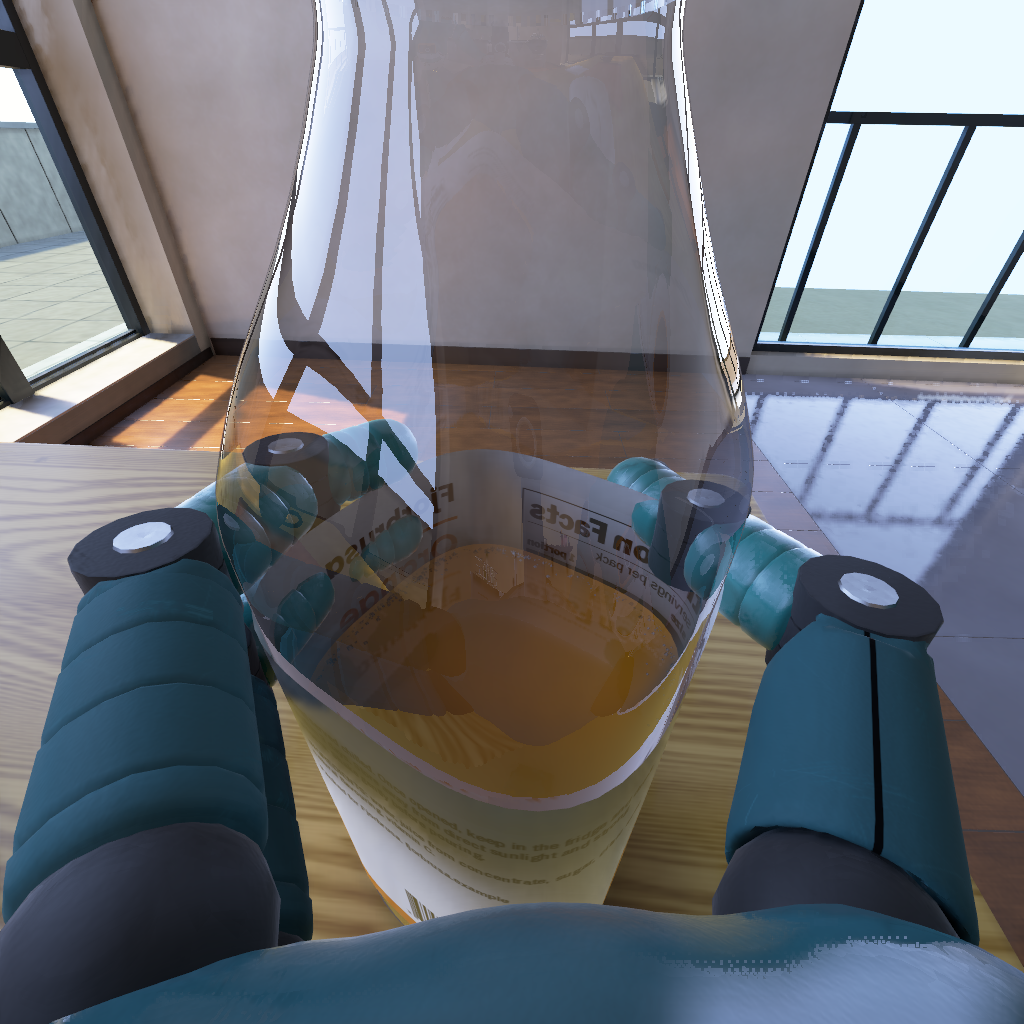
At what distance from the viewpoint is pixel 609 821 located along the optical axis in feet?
0.22

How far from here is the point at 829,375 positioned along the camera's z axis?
2.52 meters

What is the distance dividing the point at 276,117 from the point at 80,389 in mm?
1346

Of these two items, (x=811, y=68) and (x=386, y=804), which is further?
(x=811, y=68)

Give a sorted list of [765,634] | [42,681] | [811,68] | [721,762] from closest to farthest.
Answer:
[765,634] → [721,762] → [42,681] → [811,68]

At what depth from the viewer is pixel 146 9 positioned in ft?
6.06

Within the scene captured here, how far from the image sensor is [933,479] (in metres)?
1.76

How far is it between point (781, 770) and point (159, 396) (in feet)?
9.00

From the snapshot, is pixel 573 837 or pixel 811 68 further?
pixel 811 68

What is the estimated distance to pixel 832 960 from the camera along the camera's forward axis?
0.107 feet

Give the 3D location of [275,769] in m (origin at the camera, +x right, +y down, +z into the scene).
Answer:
(-0.034, 0.037, 0.070)

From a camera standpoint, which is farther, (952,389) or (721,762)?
(952,389)

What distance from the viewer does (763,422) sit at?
2102mm

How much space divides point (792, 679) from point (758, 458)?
201.6 cm

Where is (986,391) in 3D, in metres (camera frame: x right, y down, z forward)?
(2.315, -0.588, 2.410)

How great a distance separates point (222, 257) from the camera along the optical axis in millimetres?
2350

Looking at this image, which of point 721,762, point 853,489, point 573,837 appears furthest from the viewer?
point 853,489

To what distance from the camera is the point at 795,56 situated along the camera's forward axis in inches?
71.64

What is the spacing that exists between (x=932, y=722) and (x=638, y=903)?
142 millimetres

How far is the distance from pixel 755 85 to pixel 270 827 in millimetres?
2635

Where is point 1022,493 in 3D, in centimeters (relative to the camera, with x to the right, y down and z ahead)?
(175.9, -6.4, 170.1)

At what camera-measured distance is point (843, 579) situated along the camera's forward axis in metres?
0.08

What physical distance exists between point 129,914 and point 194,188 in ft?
9.66
